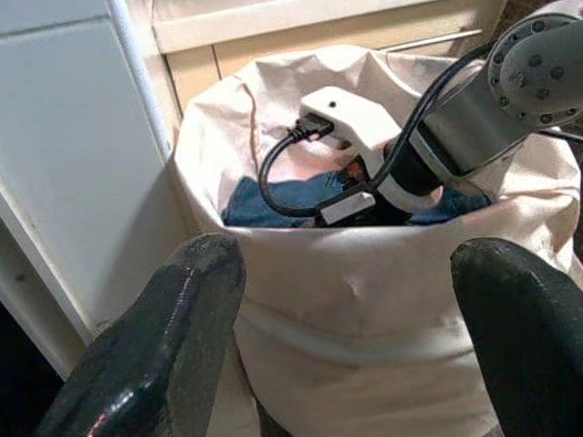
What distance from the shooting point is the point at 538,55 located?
211 mm

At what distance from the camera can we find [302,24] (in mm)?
622

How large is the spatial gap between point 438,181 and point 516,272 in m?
0.229

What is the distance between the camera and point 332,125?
0.335 m

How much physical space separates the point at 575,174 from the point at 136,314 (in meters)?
0.349

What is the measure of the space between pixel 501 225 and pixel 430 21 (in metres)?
0.491

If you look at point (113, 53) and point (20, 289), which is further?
point (20, 289)

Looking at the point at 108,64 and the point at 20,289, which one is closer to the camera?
the point at 108,64

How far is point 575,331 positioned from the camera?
2.43 inches

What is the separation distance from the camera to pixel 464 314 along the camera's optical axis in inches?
3.89

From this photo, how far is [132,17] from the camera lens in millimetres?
361

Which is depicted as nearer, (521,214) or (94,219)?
(521,214)

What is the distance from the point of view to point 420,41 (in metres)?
0.679

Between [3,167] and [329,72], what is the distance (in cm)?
39.3

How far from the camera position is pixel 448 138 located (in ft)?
0.874

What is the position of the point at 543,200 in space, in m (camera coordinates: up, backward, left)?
(0.012, -0.297, -0.171)

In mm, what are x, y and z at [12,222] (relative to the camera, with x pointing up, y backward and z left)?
(-4, -419, 255)
